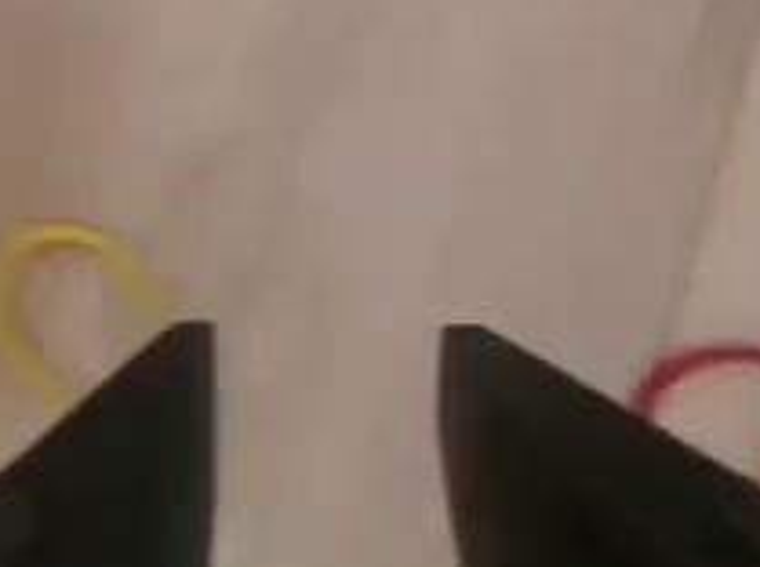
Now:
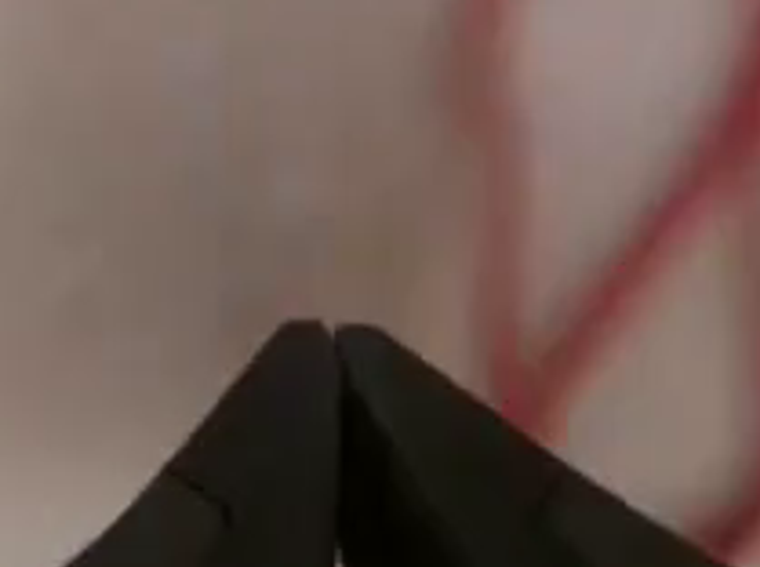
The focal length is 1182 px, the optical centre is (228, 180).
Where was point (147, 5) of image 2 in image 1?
hidden
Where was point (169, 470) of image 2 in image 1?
on the gripper
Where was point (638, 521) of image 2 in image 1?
on the gripper
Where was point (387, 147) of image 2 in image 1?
hidden
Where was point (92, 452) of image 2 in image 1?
out of view
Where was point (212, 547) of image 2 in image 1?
on the gripper
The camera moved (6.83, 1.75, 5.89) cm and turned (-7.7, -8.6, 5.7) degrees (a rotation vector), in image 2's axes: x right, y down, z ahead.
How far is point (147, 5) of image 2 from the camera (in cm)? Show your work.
Same point in image 1: hidden, so can't triangulate
Depth by eye ≈ 10.7 cm
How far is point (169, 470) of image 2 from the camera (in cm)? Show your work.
Same point in image 1: it moves with the camera, so can't triangulate
Depth by eye ≈ 7.6 cm
